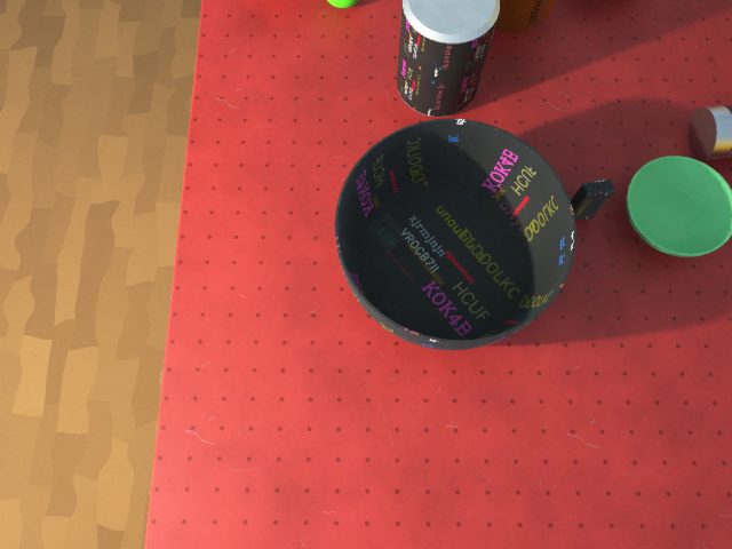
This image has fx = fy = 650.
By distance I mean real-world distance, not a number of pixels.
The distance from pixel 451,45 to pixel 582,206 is 6.5 in.
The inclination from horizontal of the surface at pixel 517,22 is 89°.
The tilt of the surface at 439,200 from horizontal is 0°.
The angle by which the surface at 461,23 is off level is 0°.
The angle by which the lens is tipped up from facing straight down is 18°.
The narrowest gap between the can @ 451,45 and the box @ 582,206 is 5.0 in.
